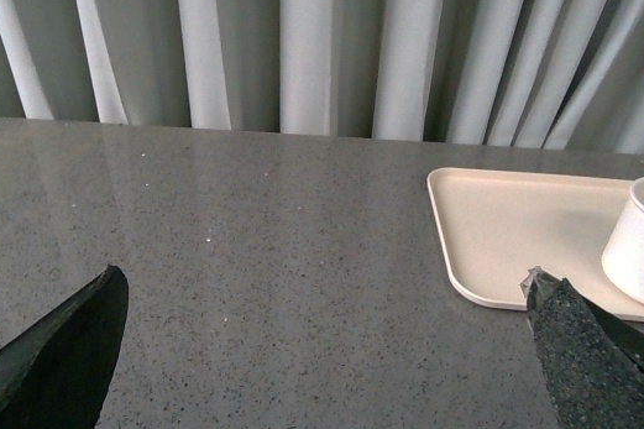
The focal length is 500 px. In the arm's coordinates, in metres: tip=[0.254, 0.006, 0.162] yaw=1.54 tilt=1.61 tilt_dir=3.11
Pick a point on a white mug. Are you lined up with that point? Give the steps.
White mug: pixel (638, 260)
Spot straight below the gripper: below the image
Offset right in the image ≈ 0.288 m
Offset up in the image ≈ 0.239 m
Image right, in the arm's axes = (cos(yaw), sin(yaw)) = (cos(1.54), sin(1.54)) = (0.031, 1.000)
Image up, in the arm's axes = (-sin(yaw), cos(yaw)) = (-1.000, 0.031)
Move = offset right × image right + offset up × image up = 0.288 × (0.031, 1.000) + 0.239 × (-1.000, 0.031) = (-0.230, 0.295) m
Target = tip + move = (0.254, 0.006) + (-0.230, 0.295) = (0.024, 0.301) m
Length of the move = √((-0.230)² + 0.295²) = 0.374 m
Lined up (within 0.02 m)? 0.374 ≥ 0.02, so no
